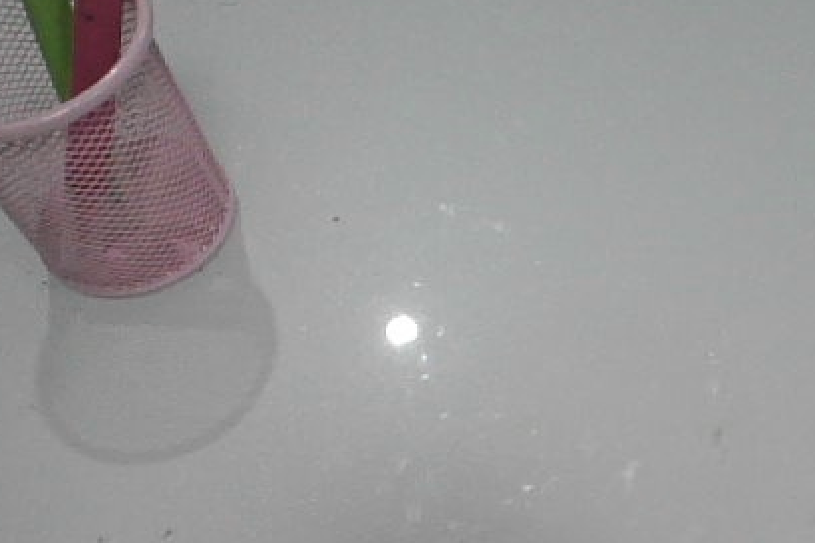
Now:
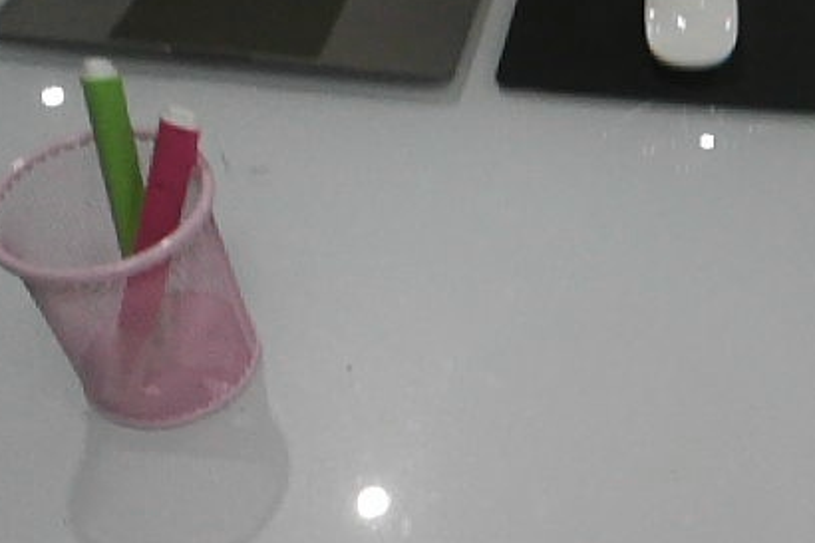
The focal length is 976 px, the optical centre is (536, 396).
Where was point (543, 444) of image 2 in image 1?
[559, 300]
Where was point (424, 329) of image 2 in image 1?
[419, 170]
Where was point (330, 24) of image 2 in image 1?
out of view
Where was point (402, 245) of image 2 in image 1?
[389, 71]
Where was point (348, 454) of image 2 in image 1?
[341, 319]
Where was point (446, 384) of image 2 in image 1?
[446, 235]
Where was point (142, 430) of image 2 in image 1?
[110, 300]
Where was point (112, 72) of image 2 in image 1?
out of view
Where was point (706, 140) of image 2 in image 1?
out of view
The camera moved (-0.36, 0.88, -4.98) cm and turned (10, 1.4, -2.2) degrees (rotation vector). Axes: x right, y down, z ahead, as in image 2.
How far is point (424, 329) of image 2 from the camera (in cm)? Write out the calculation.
In image 1: (419, 170)
Lens distortion: small
With the camera's turn undone = (419, 170) rotated by (-10, -1.4, 2.2) degrees = (403, 339)
Parallax in x = 403 - 424 = -21 px
Pixels from centre = 403 - 536 = -133 px
Depth = (focal length * move right - pixels from centre * move ahead) / parallax = (976 * (-0.36) - (-133) * (-4.98)) / (-21) = (-351.36 - 662.34) / (-21) = -1013.7 / (-21) = 48.3 cm
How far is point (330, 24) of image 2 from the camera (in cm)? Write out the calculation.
In image 1: out of view, so can't triangulate
Depth by eye ≈ 63.6 cm
